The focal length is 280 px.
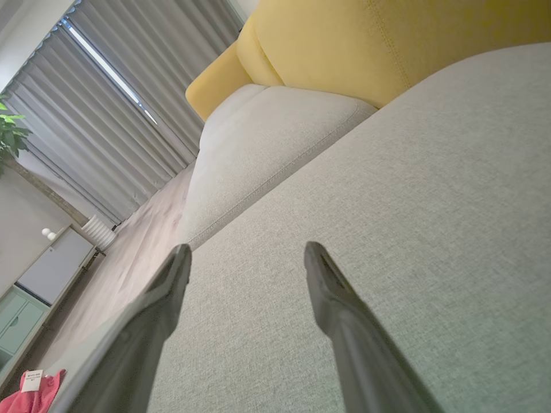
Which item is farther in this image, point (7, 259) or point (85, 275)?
point (85, 275)

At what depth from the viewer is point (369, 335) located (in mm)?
68

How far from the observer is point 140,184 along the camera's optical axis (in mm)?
3710

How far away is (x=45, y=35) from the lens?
2.906 meters

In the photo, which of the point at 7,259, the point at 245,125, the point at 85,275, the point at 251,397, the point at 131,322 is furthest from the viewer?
the point at 85,275

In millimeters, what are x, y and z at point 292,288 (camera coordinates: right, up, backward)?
(15, -71, -244)

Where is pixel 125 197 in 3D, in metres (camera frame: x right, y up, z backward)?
(-2.078, 0.138, -3.733)

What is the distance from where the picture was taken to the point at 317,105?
0.726 meters

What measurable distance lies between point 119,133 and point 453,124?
153.50 inches

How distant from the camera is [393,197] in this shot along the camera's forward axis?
0.860 ft

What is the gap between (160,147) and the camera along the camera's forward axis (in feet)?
11.791

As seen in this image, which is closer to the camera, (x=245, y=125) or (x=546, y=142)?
(x=546, y=142)

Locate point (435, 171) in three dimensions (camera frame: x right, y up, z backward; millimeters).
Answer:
(135, 29, -257)

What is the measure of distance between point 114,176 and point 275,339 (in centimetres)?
405.5

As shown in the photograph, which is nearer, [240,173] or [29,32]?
[240,173]

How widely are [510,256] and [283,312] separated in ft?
0.501

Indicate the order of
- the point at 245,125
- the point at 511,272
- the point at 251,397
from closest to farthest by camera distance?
the point at 511,272
the point at 251,397
the point at 245,125

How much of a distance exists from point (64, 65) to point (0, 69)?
0.750m

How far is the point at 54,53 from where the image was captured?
9.862 ft

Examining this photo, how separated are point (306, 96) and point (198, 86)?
7.010ft

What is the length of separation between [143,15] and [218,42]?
85.4 centimetres

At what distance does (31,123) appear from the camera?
10.494 ft

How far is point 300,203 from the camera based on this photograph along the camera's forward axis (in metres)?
0.350
